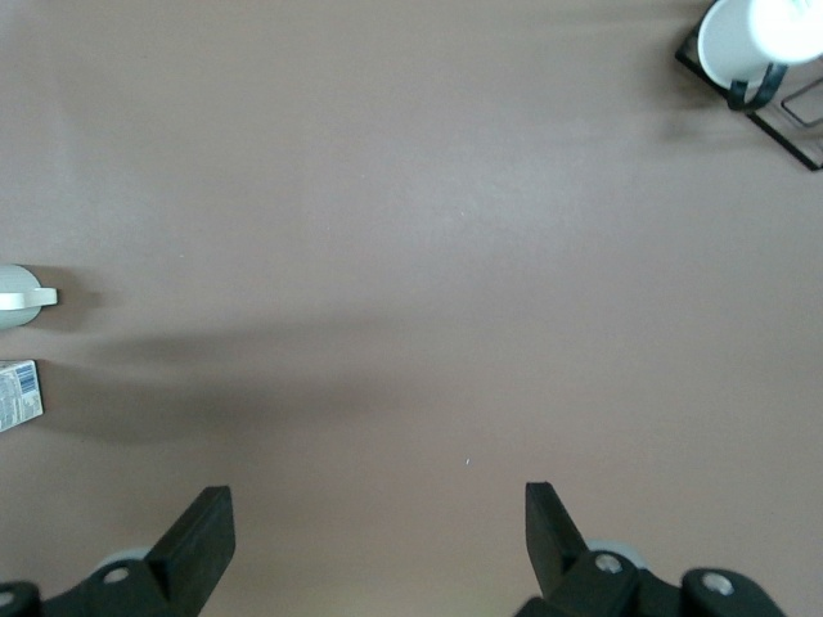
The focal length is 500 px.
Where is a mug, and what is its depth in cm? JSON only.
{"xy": [23, 296], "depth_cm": 54.2}
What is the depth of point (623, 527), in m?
0.65
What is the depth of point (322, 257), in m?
0.60
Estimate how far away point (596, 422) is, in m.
0.63
